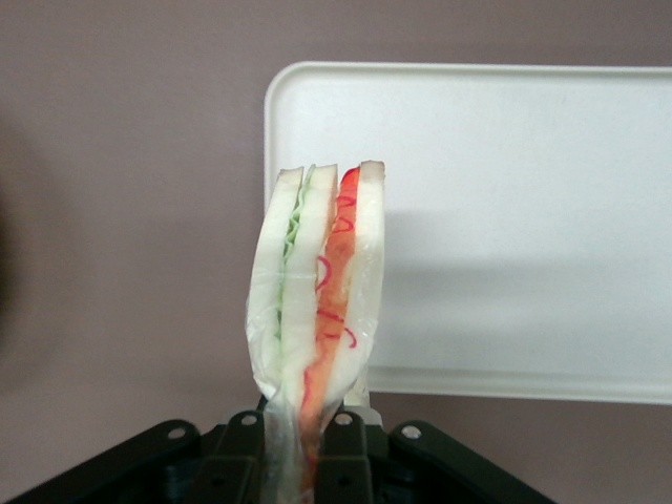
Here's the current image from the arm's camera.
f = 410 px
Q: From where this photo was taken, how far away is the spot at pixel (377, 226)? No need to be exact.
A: Estimated at 15 centimetres.
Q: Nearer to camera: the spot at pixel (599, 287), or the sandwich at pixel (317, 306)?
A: It looks like the sandwich at pixel (317, 306) is nearer.
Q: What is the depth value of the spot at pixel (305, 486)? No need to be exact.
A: The depth is 12 centimetres.
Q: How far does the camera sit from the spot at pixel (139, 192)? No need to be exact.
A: 34 centimetres.
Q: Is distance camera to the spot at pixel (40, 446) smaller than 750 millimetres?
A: Yes.
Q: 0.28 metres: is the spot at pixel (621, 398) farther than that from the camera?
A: Yes.
